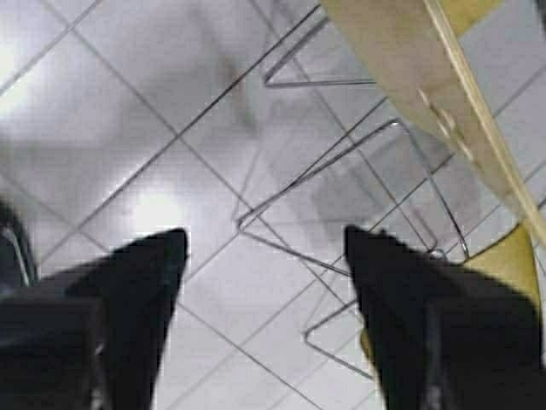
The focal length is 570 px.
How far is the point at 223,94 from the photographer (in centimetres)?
110.8

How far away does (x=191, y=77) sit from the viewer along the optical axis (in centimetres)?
106.7

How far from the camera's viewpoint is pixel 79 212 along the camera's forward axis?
1118 mm

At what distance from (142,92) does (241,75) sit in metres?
0.193

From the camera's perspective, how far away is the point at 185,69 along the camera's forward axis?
1.057 meters

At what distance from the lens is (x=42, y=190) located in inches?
41.85

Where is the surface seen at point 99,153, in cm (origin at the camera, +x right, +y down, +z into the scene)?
(-33.1, -12.5, 107.3)

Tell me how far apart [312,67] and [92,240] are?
1.856 ft

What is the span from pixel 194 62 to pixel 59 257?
47.4cm

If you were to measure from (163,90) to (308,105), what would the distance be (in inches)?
11.77

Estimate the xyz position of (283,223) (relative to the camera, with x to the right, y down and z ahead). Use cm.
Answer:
(2.0, 0.8, 128.9)

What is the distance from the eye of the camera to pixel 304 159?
122.6 cm

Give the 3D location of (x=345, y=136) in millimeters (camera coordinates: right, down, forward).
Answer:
(153, -181, 1231)

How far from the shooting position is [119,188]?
112.8cm

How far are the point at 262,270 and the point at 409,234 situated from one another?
386 millimetres

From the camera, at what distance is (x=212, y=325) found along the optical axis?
4.485ft

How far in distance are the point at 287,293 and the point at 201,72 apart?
586mm

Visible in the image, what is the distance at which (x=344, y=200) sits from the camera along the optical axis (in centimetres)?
131.3
